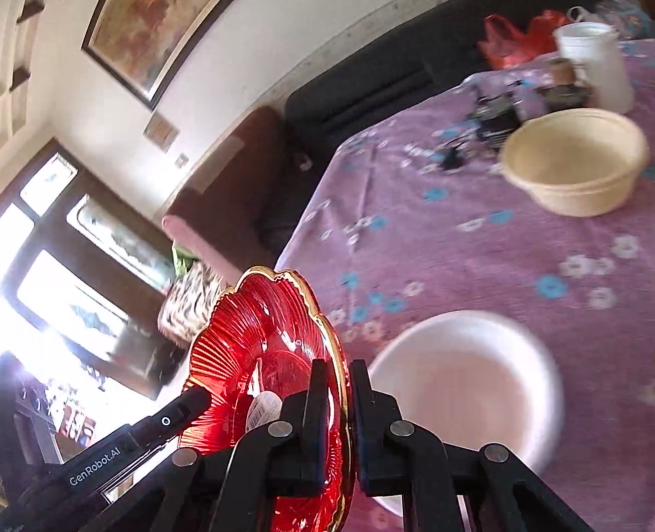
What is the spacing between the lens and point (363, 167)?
542mm

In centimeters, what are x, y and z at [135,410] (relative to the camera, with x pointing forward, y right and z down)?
(258.1, -208.4, 151.1)

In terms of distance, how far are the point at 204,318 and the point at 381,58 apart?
184.7cm

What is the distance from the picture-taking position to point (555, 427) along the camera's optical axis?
0.436ft

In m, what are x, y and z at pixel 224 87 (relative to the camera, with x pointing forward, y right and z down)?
(1.707, -0.675, -1.186)

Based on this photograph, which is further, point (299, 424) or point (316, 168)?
point (316, 168)

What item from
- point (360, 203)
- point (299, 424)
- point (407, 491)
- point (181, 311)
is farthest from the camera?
point (181, 311)

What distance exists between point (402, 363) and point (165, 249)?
3448 millimetres

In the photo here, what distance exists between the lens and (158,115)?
195.2cm

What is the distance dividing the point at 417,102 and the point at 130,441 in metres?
1.452

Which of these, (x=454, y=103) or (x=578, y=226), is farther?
(x=454, y=103)

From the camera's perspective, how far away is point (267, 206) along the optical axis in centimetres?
153.6

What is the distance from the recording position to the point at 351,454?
80mm

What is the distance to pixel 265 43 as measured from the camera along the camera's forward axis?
142.0 cm

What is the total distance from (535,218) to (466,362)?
0.504ft

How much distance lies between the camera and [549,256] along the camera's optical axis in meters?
0.207

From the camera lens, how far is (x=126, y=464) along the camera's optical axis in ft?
0.320

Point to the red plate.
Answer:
(277,378)
